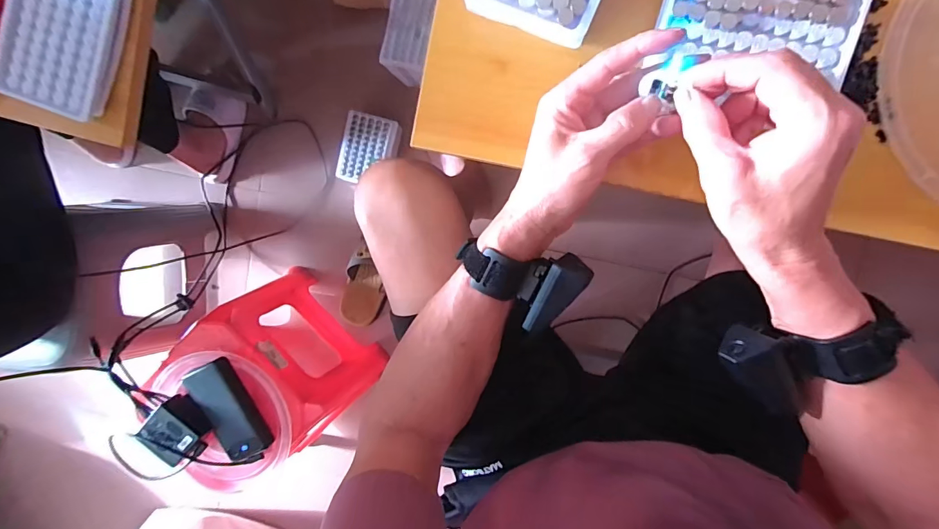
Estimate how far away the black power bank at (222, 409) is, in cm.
63.7
